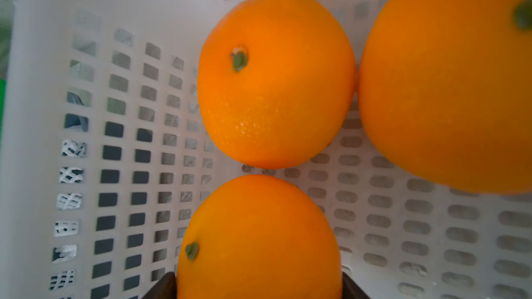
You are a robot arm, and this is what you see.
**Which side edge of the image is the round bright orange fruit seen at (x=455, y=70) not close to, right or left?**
left

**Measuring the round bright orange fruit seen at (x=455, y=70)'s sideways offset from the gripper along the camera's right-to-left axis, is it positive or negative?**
negative

